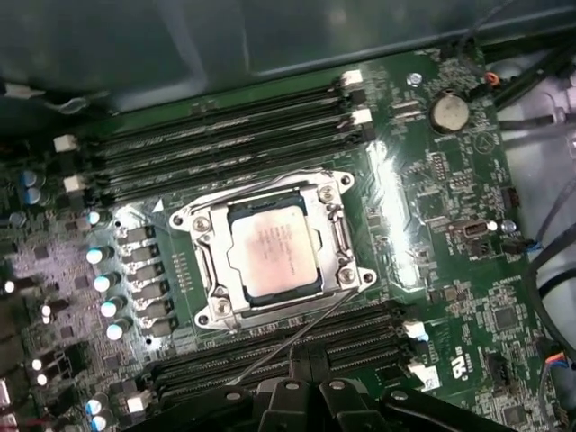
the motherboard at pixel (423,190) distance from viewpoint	20 centimeters.
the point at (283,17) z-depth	14 centimeters.
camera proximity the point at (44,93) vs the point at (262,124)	The point at (44,93).
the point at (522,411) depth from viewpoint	21 centimeters.
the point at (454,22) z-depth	18 centimeters.
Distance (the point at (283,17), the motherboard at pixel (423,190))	12 centimeters.
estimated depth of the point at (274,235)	19 centimeters.
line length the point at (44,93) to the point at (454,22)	20 centimeters.
